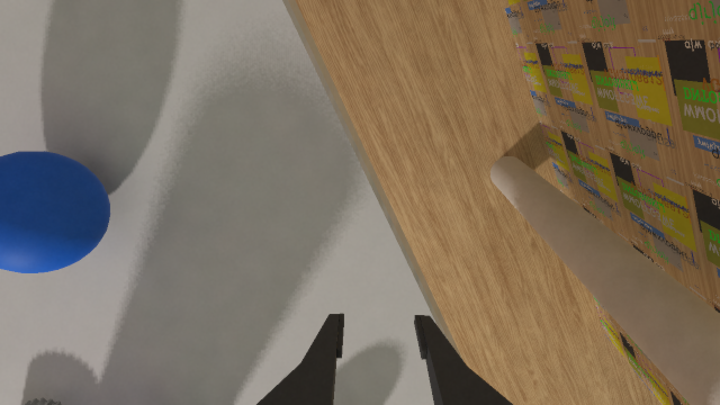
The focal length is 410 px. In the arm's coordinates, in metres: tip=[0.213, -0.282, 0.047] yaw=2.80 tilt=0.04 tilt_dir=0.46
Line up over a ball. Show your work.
Ball: pixel (48, 212)
Spot straight below the gripper: (377, 255)
Gap right in the image: about -0.140 m
Gap up in the image: about 0.042 m
Image right, in the arm's axes = (cos(yaw), sin(yaw)) = (cos(2.80), sin(2.80)) = (-0.942, 0.335)
Image up, in the arm's axes = (-sin(yaw), cos(yaw)) = (-0.335, -0.942)
Move = gap right * image right + gap up * image up = -0.140 * (-0.942, 0.335) + 0.042 * (-0.335, -0.942) = (0.118, -0.086) m
Goal = tip + move = (0.213, -0.282) + (0.118, -0.086) = (0.331, -0.368) m
Length of the move = sqrt(0.118^2 + (-0.086)^2) = 0.146 m
Lined up already (within 0.02 m)? 0.146 >= 0.02, so no
